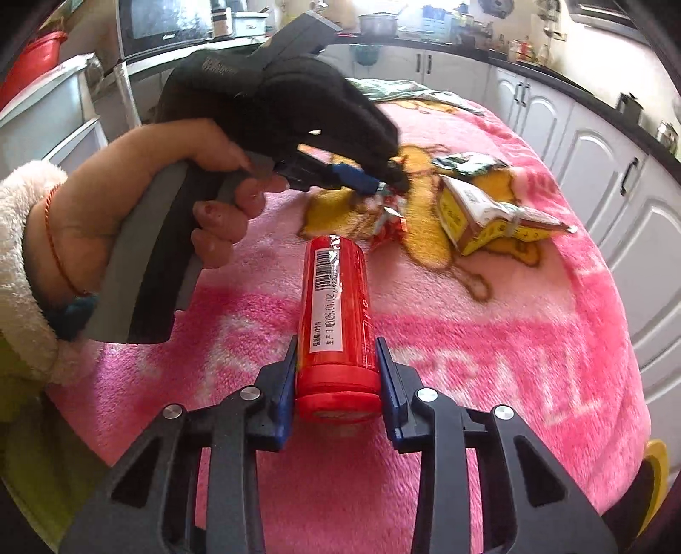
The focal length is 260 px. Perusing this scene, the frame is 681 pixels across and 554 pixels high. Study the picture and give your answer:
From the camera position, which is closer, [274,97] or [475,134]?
[274,97]

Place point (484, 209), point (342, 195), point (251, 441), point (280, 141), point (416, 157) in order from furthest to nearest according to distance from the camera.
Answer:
point (416, 157), point (342, 195), point (484, 209), point (280, 141), point (251, 441)

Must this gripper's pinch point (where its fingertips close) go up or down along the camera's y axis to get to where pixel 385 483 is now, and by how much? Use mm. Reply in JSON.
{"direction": "down", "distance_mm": 53}

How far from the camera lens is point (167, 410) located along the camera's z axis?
61 mm

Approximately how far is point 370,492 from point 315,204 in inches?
7.74

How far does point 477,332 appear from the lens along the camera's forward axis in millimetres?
131

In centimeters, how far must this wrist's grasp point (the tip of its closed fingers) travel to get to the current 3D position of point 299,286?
4.8

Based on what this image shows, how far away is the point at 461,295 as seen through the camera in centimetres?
14.7

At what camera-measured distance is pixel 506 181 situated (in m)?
0.21

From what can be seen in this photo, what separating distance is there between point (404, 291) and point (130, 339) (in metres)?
0.14

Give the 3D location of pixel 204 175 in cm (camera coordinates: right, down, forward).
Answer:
(-5.5, -4.3, 9.1)

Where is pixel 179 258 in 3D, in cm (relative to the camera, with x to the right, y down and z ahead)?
(-6.3, -0.9, 8.9)

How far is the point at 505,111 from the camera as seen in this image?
96.2 centimetres

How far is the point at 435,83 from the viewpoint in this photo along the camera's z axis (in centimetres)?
114.5

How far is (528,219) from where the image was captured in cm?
15.5

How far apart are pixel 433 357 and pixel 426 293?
40 mm

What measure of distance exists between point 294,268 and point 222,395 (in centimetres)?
8.8

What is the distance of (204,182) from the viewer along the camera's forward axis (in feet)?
0.30

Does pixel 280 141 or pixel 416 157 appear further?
pixel 416 157

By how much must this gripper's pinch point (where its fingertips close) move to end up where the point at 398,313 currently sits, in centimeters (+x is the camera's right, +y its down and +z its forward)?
(3.2, -1.8, 1.2)

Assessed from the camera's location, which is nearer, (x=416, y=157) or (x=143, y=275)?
(x=143, y=275)

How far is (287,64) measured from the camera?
2.94 inches

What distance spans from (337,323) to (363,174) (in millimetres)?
135

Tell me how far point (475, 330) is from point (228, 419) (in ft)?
0.43

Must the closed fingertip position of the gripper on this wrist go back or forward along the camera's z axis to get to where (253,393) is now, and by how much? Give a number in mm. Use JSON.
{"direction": "back", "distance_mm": 53}

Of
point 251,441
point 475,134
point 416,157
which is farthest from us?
point 475,134

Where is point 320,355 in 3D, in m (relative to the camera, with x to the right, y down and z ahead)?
(-0.007, 0.027, 0.092)
